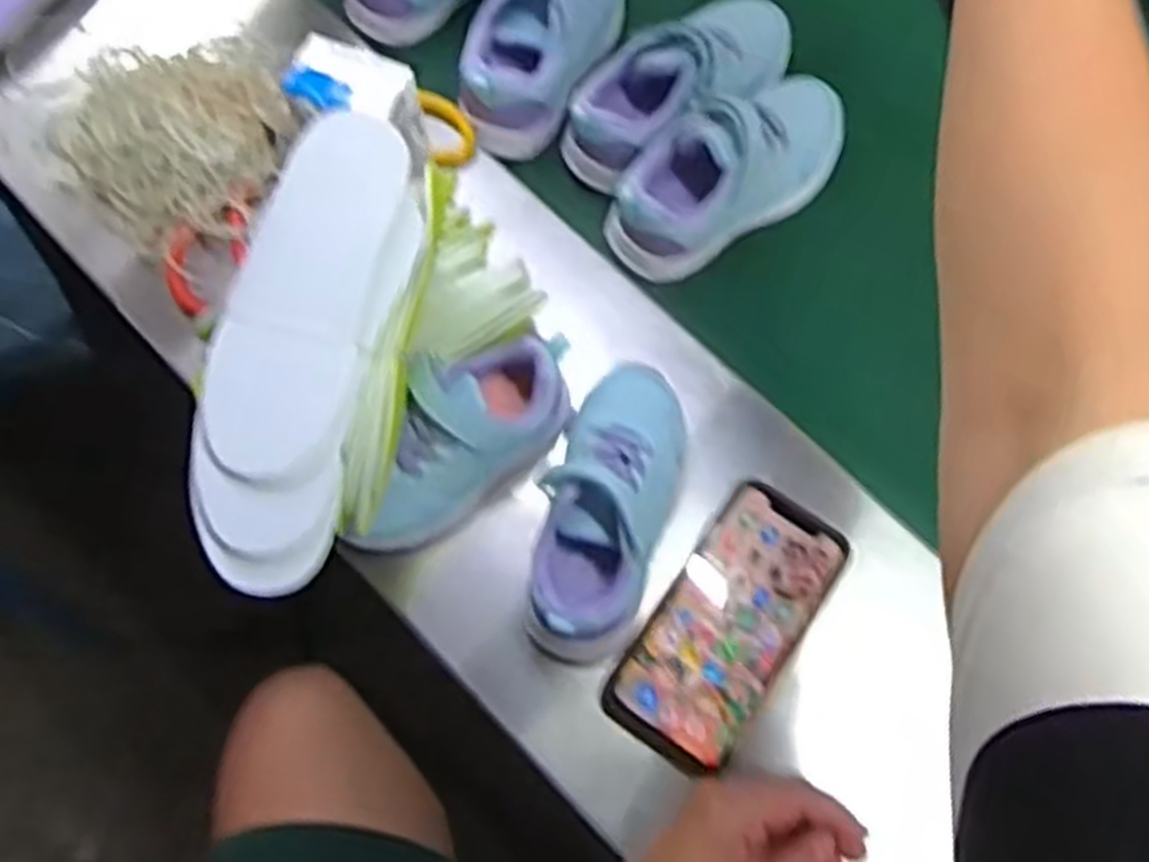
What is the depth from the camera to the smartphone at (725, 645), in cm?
53.6
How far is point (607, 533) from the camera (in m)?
0.495
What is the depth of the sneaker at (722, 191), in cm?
64.3
